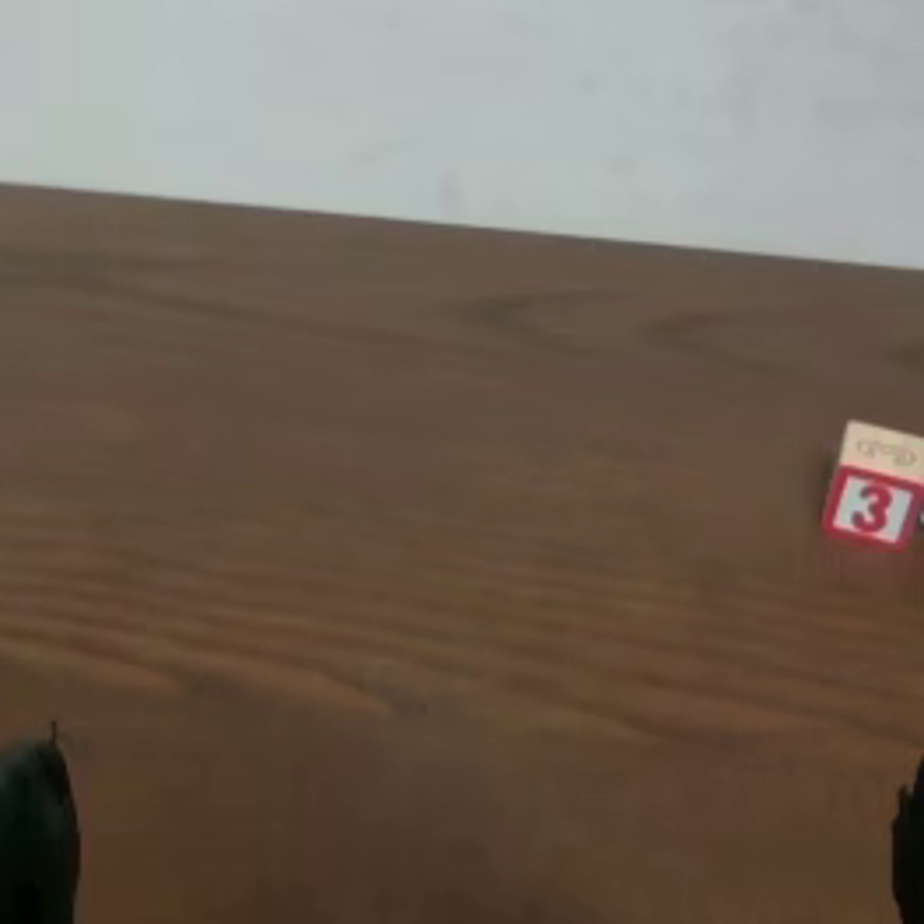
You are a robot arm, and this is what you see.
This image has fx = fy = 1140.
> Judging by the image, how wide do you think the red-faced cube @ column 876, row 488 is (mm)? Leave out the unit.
28
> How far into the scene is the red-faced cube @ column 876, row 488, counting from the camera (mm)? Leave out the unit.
390
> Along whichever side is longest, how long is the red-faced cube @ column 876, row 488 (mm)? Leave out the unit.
40
